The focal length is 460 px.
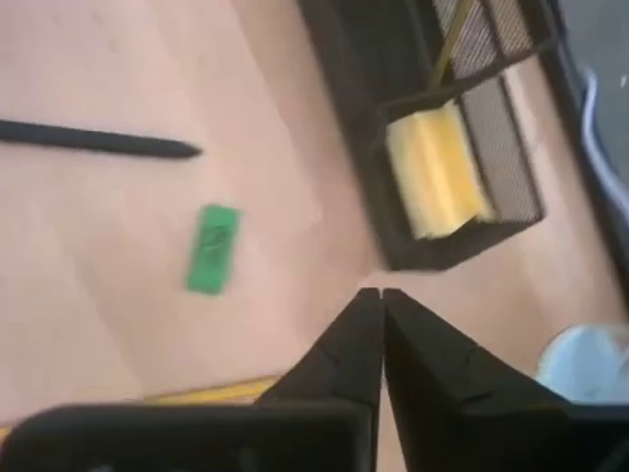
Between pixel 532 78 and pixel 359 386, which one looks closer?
pixel 359 386

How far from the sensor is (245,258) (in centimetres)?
27.2

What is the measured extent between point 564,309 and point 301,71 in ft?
0.930

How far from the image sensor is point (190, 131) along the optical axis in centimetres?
26.3

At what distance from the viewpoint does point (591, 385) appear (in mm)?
360

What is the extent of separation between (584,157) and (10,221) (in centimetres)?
41.6

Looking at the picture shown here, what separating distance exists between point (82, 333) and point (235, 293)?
0.080 m

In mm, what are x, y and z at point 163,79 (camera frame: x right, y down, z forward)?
(-83, -87, 259)

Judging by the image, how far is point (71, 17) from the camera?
243 millimetres

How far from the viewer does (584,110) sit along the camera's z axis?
386 mm

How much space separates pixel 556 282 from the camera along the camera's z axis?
0.364 meters

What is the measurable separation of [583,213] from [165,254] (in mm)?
337

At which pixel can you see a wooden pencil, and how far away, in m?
(459, 26), 0.293 m

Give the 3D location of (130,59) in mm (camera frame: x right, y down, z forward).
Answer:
(-99, -95, 253)

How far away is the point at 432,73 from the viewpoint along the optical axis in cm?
29.9

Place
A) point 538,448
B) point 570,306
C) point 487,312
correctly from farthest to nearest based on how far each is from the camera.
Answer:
point 570,306 → point 487,312 → point 538,448

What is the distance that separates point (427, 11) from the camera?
0.988ft

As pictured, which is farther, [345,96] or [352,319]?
[345,96]

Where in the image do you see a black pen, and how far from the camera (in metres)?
(51, 130), 0.234 metres
